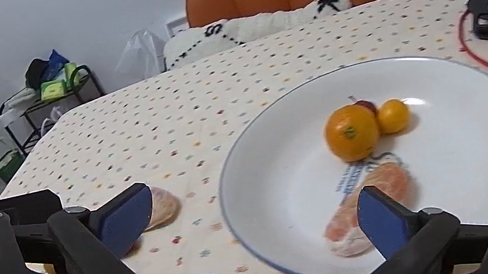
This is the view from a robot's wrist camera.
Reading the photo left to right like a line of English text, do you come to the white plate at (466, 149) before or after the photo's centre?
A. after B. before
A

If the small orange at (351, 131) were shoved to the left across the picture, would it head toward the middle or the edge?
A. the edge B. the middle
B

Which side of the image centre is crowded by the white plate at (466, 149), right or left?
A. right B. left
A

